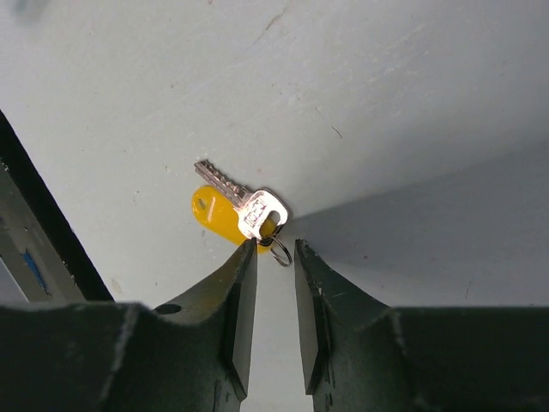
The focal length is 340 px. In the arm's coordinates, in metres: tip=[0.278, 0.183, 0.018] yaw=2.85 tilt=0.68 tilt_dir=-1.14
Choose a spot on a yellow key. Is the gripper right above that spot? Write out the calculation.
Yellow key: pixel (214, 212)
Where the gripper would land: (283, 238)
Gap right in the image ≈ -0.039 m
Gap up in the image ≈ 0.006 m
Image right, in the arm's axes = (cos(yaw), sin(yaw)) = (cos(2.85), sin(2.85)) = (-0.958, 0.287)
Image up, in the arm's axes = (-sin(yaw), cos(yaw)) = (-0.287, -0.958)
Move = gap right * image right + gap up * image up = -0.039 * (-0.958, 0.287) + 0.006 * (-0.287, -0.958) = (0.036, -0.017) m
Target = tip + move = (0.278, 0.183) + (0.036, -0.017) = (0.314, 0.166) m
Distance to move = sqrt(0.036^2 + (-0.017)^2) = 0.040 m
Lined up (within 0.02 m)? 0.040 >= 0.02, so no
